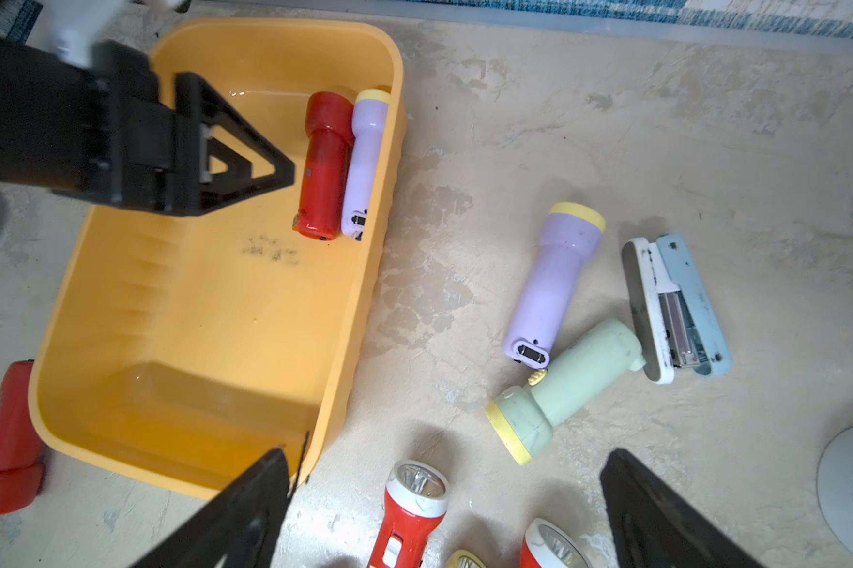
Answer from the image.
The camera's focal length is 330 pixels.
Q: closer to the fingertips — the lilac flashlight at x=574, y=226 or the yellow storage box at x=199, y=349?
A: lilac flashlight
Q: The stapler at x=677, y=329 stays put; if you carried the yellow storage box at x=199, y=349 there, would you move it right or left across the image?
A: right
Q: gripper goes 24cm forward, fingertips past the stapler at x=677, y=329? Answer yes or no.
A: Yes
